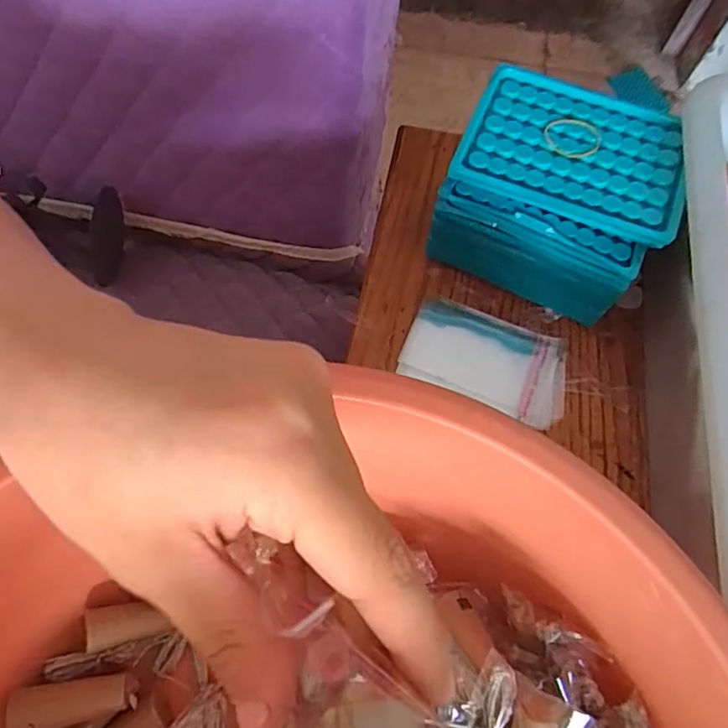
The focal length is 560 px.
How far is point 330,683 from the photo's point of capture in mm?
118

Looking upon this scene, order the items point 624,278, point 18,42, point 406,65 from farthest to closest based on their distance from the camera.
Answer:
point 406,65
point 18,42
point 624,278

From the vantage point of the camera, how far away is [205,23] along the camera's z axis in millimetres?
349

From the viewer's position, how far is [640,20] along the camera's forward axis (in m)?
1.43

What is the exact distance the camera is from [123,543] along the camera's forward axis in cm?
12.3

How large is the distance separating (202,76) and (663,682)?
1.406 ft

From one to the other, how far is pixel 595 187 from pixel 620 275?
0.06 meters

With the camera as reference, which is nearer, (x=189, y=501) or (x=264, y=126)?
(x=189, y=501)

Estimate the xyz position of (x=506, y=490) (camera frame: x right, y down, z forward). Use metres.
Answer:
(0.062, 0.055, 0.243)

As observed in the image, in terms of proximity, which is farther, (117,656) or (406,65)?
(406,65)

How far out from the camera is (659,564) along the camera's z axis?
0.685ft

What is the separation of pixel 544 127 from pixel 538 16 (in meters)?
1.31

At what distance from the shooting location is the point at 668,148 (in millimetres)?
340

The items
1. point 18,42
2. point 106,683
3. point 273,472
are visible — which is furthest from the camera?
point 18,42

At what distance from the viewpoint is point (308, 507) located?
11.0 centimetres

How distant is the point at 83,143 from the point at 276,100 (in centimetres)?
16.9

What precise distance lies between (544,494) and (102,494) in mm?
168

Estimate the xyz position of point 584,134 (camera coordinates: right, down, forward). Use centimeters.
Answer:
(13.5, -14.1, 34.4)

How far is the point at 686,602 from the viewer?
20.6 centimetres

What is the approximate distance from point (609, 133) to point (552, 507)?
0.24 meters

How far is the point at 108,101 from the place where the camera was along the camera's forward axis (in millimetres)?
404

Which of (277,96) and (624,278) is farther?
(277,96)

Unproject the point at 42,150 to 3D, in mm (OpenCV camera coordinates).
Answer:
(-263, -174, 457)
